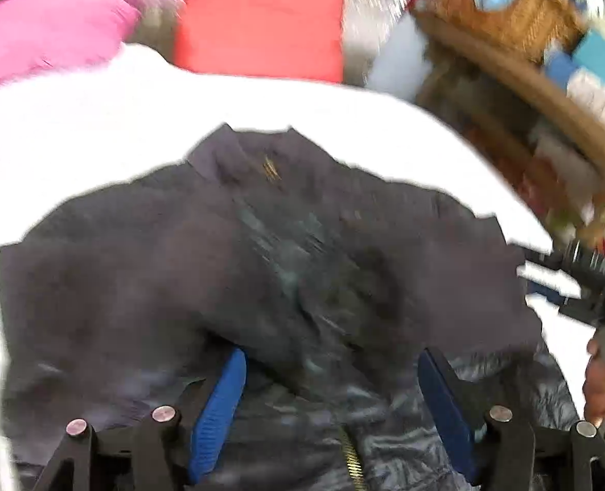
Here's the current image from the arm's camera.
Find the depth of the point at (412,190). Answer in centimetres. 40 cm
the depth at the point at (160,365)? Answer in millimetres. 198 mm
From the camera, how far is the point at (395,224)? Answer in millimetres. 338 mm
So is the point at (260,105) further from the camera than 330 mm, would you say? yes
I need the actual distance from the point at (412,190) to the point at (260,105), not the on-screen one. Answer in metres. 0.29 m
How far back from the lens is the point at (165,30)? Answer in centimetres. 61 cm
